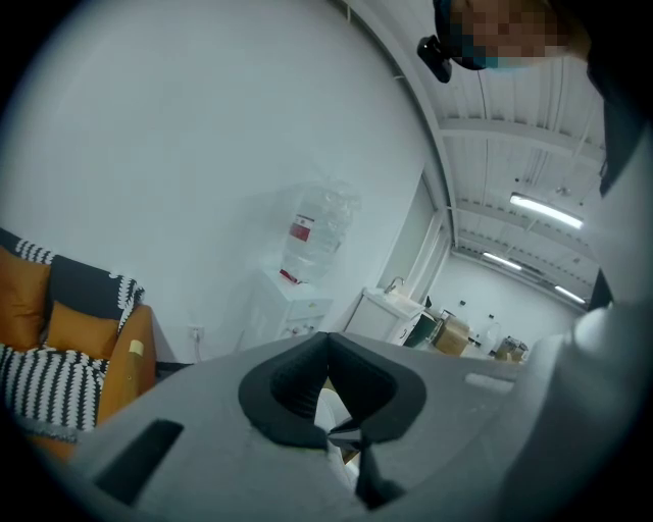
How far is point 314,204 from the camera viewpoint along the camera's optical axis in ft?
2.160

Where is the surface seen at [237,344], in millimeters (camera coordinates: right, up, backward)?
(-587, -560, -846)

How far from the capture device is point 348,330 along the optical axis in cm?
156.4

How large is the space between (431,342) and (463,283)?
3.222 m

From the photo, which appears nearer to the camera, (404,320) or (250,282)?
(250,282)

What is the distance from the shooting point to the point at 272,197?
2.299 feet

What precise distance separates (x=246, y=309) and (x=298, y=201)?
682 millimetres

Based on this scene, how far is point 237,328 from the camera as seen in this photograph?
2.664ft

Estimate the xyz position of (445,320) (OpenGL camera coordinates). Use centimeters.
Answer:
(286.0, -151.1, -305.5)

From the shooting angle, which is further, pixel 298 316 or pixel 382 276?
pixel 382 276

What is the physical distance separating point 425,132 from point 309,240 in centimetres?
216.7

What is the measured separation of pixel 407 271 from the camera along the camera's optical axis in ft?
9.412

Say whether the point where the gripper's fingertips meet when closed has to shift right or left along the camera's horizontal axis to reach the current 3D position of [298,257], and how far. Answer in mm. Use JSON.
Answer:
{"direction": "left", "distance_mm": 134}

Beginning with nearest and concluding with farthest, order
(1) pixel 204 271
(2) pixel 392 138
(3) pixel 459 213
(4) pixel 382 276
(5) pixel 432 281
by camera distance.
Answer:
1. (1) pixel 204 271
2. (2) pixel 392 138
3. (4) pixel 382 276
4. (3) pixel 459 213
5. (5) pixel 432 281

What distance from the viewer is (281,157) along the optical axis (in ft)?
2.126

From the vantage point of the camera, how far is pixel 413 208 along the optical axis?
6.918ft

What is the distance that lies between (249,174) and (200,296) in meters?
0.630

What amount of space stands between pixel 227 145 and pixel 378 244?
134.3cm

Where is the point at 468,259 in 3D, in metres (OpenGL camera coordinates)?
(5.242, -0.035, -4.534)

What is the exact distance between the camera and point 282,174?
26.99 inches

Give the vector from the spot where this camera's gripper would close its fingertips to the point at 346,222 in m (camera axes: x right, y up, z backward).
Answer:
(0.082, 0.223, -0.602)

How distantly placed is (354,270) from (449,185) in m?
2.458

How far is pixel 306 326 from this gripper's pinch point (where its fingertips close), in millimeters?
712

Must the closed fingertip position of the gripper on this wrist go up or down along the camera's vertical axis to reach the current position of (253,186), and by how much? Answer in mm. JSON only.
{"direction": "up", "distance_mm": 385}

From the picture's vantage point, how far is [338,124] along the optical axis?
74.7 centimetres

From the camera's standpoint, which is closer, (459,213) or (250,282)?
(250,282)

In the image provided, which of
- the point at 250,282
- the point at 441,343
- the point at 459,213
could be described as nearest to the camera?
the point at 250,282
